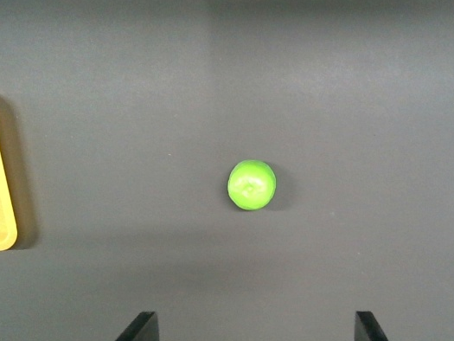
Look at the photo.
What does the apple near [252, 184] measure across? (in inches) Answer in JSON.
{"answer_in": 2.9}

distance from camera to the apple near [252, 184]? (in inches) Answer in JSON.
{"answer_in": 19.7}

